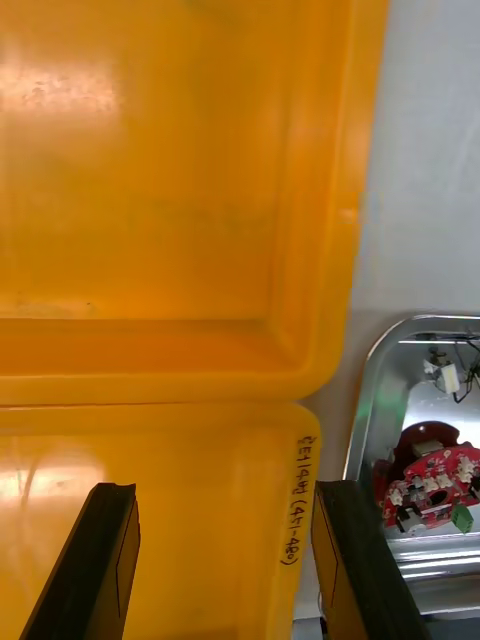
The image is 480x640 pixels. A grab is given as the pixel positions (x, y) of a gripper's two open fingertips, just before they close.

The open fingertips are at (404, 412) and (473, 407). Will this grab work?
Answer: No

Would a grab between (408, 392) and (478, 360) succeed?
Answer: Yes

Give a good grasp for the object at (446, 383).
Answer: [[422, 380], [463, 368]]

